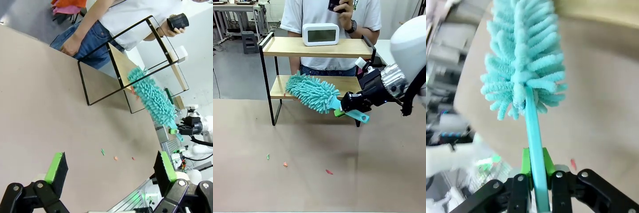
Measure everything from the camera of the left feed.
Prompt: What's the range from the camera to pixel (57, 140)? I need it in cm. Just the number.
Response: 42.6

Prompt: Assess if pixel (15, 73) is at a larger distance from the camera than pixel (56, 72). (yes/no)
Response: no

Prompt: pixel (111, 143) or pixel (127, 145) nearer to camera
Response: pixel (111, 143)

Prompt: Which of these is closer to the viewer: pixel (210, 14) or pixel (203, 76)?
Response: pixel (210, 14)

Prompt: How far is it from pixel (57, 140) over to pixel (203, 76)? I need it in cm. Just the number.
Response: 439.2

